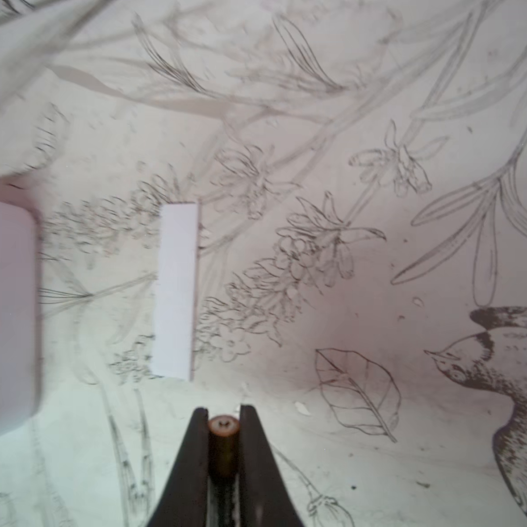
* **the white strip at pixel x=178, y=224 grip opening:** 26 mm
